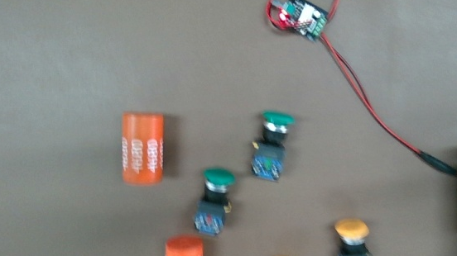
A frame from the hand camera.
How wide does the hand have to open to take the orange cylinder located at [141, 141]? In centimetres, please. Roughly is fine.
4 cm.
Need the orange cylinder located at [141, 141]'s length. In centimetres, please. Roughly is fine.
8 cm.
